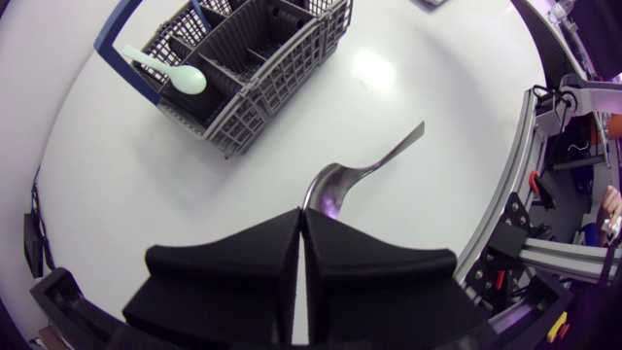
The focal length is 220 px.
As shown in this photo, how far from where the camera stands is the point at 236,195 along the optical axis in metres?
0.27

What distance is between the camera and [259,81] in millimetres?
171

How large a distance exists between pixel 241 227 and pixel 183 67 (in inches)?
7.88

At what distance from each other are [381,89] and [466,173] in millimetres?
185

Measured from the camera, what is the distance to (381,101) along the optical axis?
284mm

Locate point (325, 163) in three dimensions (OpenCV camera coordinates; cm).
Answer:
(2.9, 0.7, 27.5)

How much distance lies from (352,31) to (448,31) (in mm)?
206

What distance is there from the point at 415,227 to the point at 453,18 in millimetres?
418

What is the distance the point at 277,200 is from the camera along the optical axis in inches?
10.65

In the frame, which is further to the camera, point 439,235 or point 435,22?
point 435,22

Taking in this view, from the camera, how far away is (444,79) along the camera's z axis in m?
0.29

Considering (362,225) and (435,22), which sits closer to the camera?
(362,225)

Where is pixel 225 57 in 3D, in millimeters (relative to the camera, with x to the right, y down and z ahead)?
(-85, -113, 218)

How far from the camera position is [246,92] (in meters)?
0.16

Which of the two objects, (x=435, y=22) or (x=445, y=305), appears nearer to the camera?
(x=445, y=305)

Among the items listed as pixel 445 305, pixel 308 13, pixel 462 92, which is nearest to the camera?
pixel 445 305

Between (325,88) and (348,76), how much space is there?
4.0 centimetres

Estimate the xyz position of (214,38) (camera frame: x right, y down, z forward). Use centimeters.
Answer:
(-8.6, -11.8, 18.0)

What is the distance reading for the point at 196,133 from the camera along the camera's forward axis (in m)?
0.17

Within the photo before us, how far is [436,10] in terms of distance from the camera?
30.8 cm

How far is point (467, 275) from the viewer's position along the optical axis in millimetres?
209

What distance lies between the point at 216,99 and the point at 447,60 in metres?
0.37

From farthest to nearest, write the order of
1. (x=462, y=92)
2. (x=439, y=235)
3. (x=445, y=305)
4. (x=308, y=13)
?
(x=462, y=92), (x=439, y=235), (x=308, y=13), (x=445, y=305)
